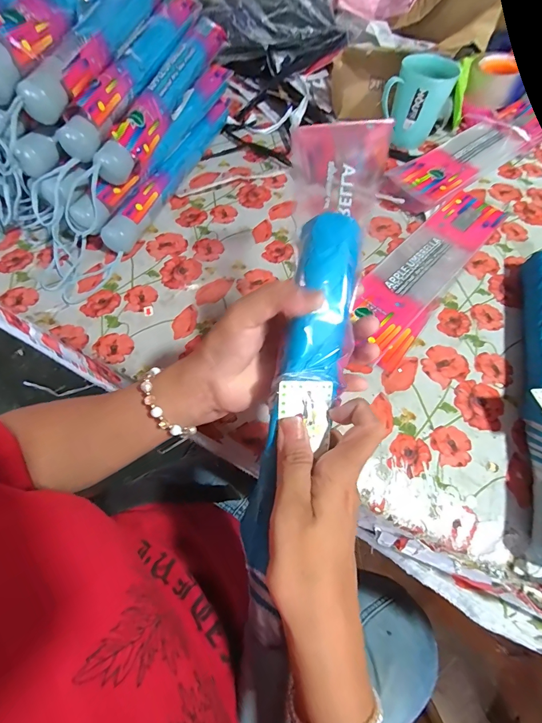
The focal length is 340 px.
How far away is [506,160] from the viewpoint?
526 mm

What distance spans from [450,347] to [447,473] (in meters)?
0.141

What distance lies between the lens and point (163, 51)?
45.2cm

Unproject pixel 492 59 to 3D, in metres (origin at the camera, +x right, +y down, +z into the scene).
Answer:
(0.393, -0.535, 0.597)

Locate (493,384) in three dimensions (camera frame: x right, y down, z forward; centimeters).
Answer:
(23.3, 2.4, 35.3)

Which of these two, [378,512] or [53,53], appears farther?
[53,53]

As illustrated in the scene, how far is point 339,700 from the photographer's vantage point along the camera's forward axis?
16.4cm

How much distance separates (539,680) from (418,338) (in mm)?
996

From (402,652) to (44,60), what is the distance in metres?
0.734

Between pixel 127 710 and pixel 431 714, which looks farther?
pixel 431 714

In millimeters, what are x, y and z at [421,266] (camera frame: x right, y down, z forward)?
(192, -121, 429)

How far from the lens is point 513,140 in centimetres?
53.0

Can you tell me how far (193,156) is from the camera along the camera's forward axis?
500 mm

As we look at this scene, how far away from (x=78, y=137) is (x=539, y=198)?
2.073 feet

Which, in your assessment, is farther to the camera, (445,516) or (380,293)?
(380,293)

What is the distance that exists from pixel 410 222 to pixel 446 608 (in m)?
0.929

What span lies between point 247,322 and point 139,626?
0.565ft

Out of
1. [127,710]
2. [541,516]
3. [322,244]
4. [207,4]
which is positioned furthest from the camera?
[207,4]

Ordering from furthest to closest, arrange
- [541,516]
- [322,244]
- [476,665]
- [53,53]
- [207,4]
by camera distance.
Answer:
1. [476,665]
2. [207,4]
3. [53,53]
4. [541,516]
5. [322,244]

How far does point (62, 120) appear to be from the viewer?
36.1cm

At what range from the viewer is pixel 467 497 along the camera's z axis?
296 millimetres

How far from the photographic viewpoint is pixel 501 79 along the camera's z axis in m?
0.594

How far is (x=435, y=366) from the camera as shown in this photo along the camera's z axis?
0.360 m
